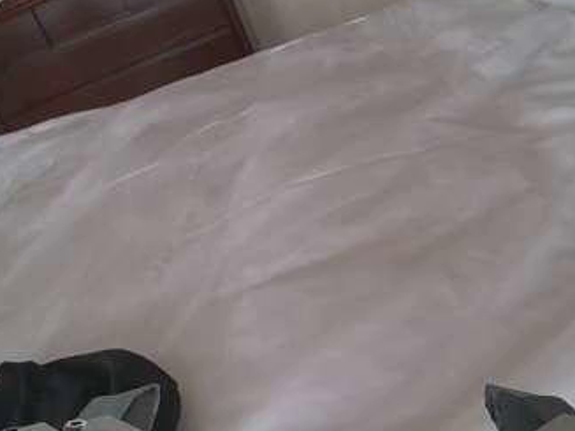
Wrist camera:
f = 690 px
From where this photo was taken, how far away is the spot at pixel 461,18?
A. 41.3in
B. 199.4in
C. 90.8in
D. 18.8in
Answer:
A
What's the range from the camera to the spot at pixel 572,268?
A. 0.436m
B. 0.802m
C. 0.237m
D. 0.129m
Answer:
A
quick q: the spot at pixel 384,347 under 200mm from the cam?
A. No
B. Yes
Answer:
A
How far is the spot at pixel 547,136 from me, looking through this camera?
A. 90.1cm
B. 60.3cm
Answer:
B
